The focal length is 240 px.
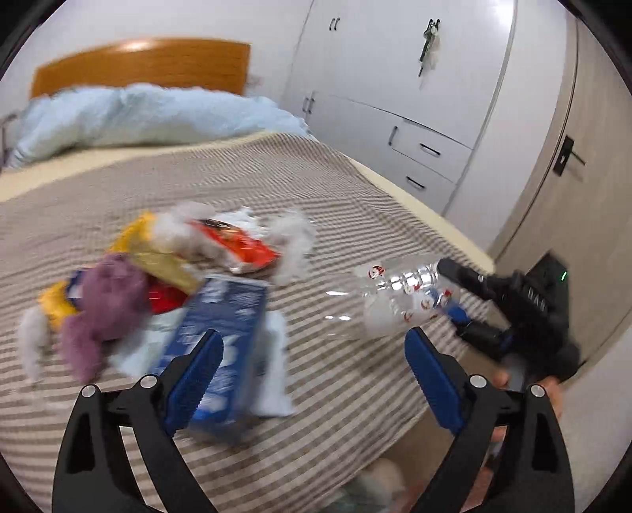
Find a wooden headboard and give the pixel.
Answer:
(142, 66)

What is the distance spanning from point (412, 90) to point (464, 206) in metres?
0.685

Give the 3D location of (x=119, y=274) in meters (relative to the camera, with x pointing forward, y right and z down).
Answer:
(0.177, -0.182, 0.008)

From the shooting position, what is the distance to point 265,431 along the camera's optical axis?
0.169 m

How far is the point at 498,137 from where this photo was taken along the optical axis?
75.0 cm

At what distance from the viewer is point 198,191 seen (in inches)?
17.76

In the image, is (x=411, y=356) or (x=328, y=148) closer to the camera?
(x=411, y=356)

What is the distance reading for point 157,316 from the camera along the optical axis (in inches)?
8.69

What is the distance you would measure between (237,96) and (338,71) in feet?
3.291

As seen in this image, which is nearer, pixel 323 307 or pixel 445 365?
pixel 445 365

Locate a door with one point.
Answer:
[572, 177]

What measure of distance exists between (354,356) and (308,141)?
0.748 metres

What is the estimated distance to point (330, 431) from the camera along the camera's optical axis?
0.182m

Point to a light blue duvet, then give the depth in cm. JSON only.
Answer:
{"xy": [138, 115], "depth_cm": 53.1}

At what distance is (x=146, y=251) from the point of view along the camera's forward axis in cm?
22.5

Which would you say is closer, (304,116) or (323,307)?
(323,307)

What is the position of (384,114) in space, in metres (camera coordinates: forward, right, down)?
(1.179, 0.423, -0.881)

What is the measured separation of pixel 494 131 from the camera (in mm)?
755

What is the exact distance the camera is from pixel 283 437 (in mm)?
169

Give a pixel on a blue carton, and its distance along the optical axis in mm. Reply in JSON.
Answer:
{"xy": [229, 315], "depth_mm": 181}

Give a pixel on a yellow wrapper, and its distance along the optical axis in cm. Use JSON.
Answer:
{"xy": [134, 236], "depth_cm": 22.6}

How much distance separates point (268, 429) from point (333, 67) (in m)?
1.963

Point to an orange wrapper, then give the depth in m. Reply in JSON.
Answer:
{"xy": [241, 245], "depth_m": 0.311}
